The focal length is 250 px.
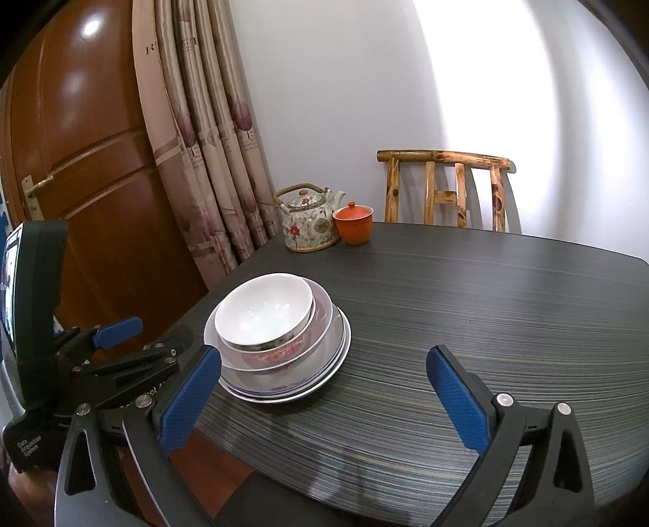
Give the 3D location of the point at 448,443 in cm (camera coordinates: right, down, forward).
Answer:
(12.5, 16.6, 18.1)

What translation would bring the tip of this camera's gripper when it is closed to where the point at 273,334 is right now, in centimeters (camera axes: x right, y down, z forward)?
(-4.5, 1.9, 9.7)

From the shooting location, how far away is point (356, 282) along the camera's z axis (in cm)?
43.1

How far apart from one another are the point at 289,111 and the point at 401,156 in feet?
1.448

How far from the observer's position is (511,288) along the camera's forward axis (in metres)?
0.330

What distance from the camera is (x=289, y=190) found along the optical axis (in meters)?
0.609

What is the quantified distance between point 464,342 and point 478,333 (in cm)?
2.9

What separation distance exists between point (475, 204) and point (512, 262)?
1.125 feet

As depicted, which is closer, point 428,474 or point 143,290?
point 428,474

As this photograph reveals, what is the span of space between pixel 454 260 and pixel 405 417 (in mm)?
317

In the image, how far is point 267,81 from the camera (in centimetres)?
72.1

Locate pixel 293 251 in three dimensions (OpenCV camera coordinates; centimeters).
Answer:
(-6.4, -5.4, 57.2)

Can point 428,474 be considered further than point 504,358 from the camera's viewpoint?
No

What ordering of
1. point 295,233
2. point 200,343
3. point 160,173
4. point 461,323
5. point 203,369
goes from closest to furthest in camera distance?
point 203,369
point 461,323
point 200,343
point 295,233
point 160,173

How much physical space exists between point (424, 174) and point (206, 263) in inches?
32.99

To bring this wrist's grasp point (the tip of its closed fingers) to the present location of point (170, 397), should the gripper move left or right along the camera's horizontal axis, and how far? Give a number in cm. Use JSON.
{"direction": "left", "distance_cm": 5.3}

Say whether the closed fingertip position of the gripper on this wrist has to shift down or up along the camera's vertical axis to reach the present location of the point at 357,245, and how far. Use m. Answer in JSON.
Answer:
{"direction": "up", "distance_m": 0.099}

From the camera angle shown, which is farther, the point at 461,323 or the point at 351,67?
the point at 351,67

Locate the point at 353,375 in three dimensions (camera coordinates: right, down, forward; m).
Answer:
(0.038, 0.120, 0.279)

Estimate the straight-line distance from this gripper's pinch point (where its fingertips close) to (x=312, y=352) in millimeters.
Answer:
114

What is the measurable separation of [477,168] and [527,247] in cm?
30.2

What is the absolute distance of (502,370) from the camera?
0.744ft

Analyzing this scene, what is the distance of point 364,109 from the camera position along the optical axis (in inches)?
25.52

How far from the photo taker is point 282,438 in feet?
0.736

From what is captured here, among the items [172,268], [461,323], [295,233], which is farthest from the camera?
[172,268]

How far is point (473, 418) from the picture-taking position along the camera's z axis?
63 millimetres

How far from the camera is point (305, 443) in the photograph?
216mm
